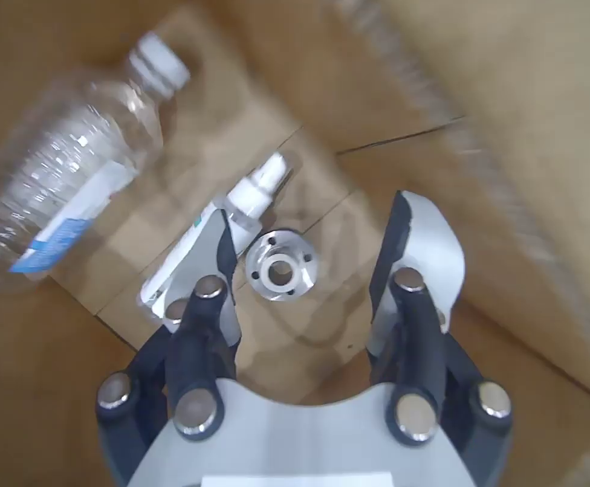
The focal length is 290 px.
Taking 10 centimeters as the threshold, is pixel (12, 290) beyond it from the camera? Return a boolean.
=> true
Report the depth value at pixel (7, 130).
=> around 15.8 centimeters
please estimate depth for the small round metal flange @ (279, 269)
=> around 22.5 centimeters
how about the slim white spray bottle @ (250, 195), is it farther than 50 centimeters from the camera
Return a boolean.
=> false
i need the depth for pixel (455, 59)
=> around 5.6 centimeters
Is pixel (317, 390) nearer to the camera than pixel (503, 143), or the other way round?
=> pixel (503, 143)
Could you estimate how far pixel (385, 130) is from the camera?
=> around 9.9 centimeters
